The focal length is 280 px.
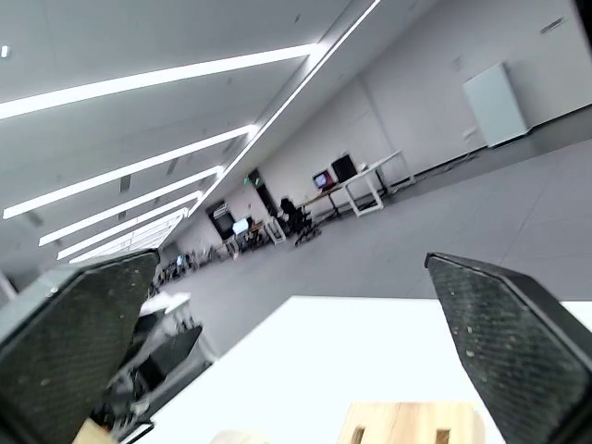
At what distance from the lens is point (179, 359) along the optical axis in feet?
0.856

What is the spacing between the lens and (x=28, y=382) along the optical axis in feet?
0.162

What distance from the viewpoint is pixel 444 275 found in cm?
8.6

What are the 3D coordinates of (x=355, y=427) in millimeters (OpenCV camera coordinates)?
(69, 213, 317)

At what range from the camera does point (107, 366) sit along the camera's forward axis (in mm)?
73

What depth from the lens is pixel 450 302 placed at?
3.27 inches

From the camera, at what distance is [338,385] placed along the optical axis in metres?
0.417

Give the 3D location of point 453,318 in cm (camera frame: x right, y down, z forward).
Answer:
(4.7, 2.3, 8.3)

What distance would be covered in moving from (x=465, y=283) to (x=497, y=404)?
29mm

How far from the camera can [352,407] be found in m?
0.354

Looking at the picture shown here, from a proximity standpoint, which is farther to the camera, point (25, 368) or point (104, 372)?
point (104, 372)

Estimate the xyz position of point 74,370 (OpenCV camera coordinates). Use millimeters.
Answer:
(-48, 29, 61)

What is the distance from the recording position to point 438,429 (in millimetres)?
264

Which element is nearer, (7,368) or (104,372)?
(7,368)

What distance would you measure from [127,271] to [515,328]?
0.097 metres

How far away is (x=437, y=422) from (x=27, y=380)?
1.071ft

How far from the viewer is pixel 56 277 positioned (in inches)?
2.44

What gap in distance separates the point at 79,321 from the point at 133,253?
2.7 centimetres

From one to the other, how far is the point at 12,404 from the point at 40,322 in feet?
0.046
